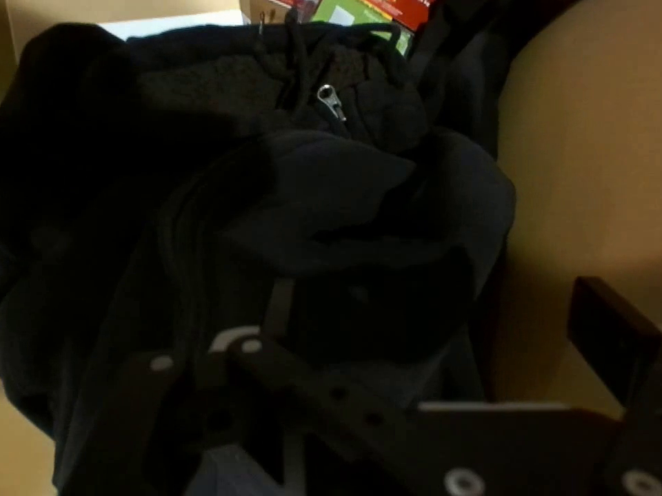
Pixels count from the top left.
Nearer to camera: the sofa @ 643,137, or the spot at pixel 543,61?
the sofa @ 643,137

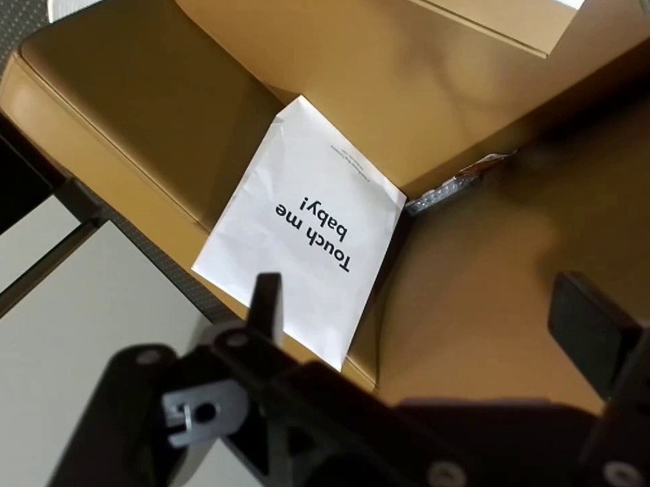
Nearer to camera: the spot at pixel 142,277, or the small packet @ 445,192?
the small packet @ 445,192

